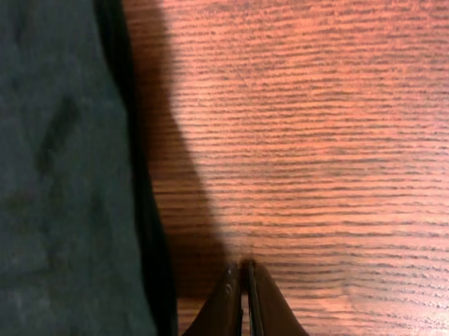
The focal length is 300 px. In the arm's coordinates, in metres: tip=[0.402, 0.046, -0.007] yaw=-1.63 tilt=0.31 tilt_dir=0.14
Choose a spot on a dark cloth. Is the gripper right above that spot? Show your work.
Dark cloth: at (57, 216)
Going straight down, the gripper lands at: (251, 271)
Offset right in the image ≈ -0.066 m
Offset up in the image ≈ 0.017 m
Image right, in the arm's axes = (cos(yaw), sin(yaw)) = (cos(-1.63), sin(-1.63)) = (-0.059, -0.998)
Image up, in the arm's axes = (-sin(yaw), cos(yaw)) = (0.998, -0.059)
Move = offset right * image right + offset up * image up = -0.066 * (-0.059, -0.998) + 0.017 * (0.998, -0.059) = (0.021, 0.065) m
Target = tip + move = (0.402, 0.046) + (0.021, 0.065) = (0.423, 0.111) m
Length of the move = sqrt(0.021^2 + 0.065^2) = 0.068 m
Lined up (within 0.02 m)? 0.068 >= 0.02, so no
